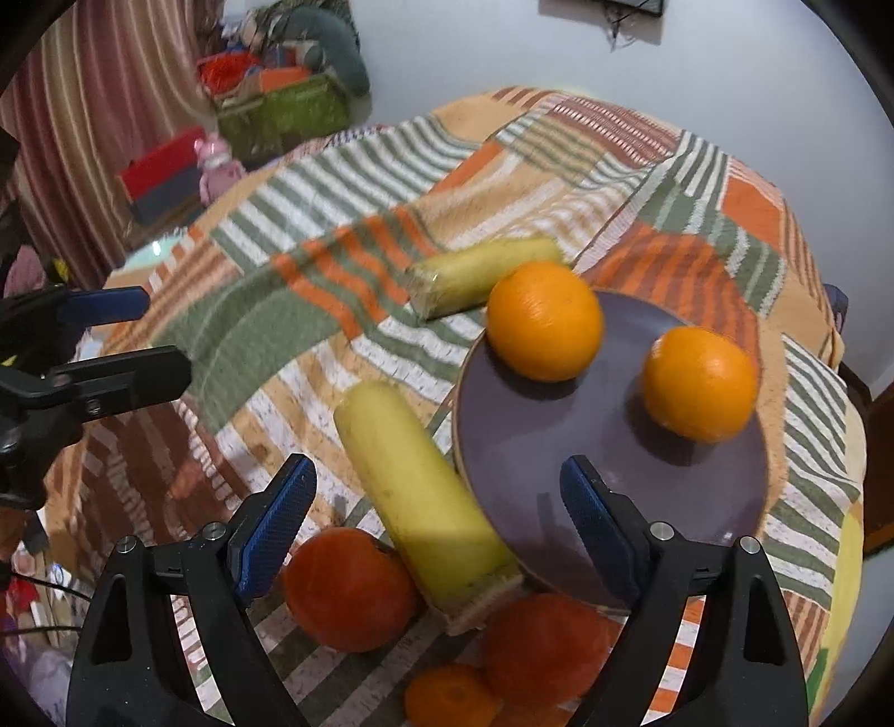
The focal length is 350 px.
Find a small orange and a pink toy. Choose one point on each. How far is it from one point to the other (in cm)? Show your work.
Small orange: at (545, 316), depth ≈ 15.3 cm
Pink toy: at (222, 170), depth ≈ 62.6 cm
Difference across the image ≈ 75.1 cm
Depth difference = 62.6 - 15.3 = 47.3 cm
Straight-line distance = √(difference across the image² + depth difference²) = √(75.1² + 47.3²) = 88.8 cm
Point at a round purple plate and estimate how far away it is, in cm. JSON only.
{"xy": [517, 428], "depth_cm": 16.6}
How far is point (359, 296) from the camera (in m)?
0.219
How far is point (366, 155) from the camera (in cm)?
29.7
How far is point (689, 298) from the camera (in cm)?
22.4
